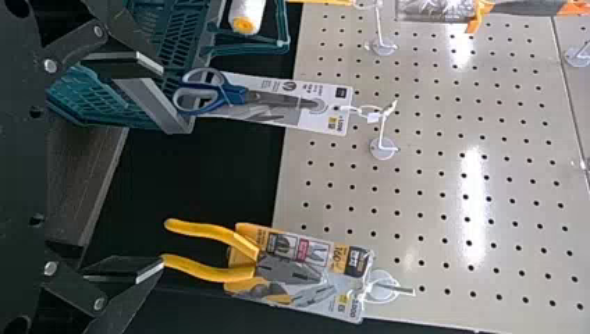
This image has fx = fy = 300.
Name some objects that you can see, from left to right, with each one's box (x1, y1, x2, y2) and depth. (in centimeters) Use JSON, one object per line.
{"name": "teal plastic basket", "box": [47, 0, 210, 129], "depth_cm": 44.0}
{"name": "blue scissors", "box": [173, 68, 320, 116], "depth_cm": 34.2}
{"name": "white pegboard hook", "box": [353, 0, 398, 56], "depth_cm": 46.7}
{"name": "white pegboard hook", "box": [366, 269, 416, 303], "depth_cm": 34.0}
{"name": "white pegboard hook", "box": [370, 100, 399, 160], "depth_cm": 40.8}

